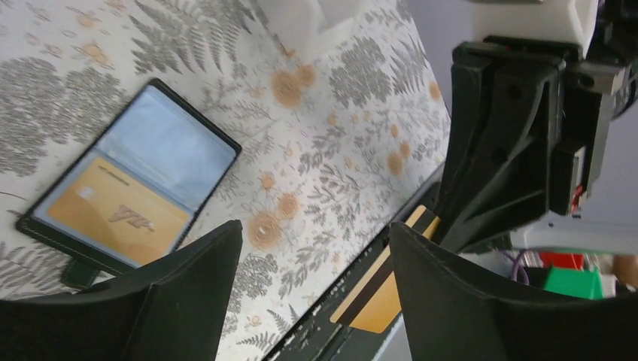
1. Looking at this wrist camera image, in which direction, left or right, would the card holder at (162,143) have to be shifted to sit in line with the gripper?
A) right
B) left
A)
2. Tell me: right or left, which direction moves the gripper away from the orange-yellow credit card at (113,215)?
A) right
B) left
A)
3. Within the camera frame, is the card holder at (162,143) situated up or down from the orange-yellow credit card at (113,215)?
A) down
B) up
B)
